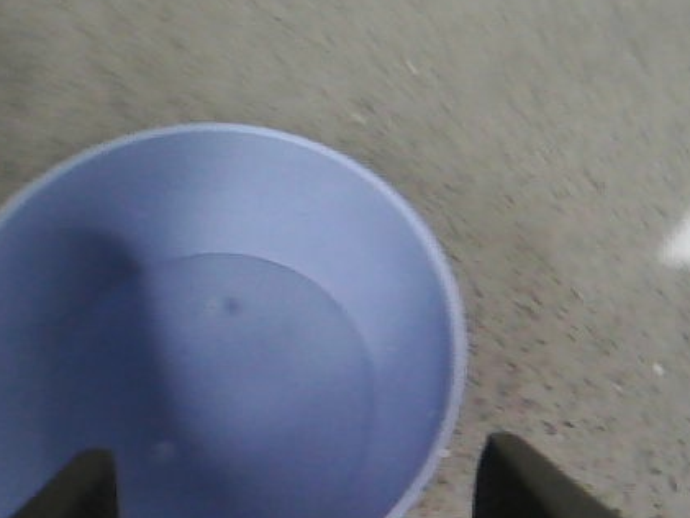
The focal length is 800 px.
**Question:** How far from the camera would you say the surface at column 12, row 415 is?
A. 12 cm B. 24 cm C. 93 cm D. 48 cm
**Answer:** B. 24 cm

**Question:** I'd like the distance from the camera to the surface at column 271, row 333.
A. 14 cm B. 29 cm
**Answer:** B. 29 cm

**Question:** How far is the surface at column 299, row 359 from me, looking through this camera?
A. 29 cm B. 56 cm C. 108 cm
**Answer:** A. 29 cm

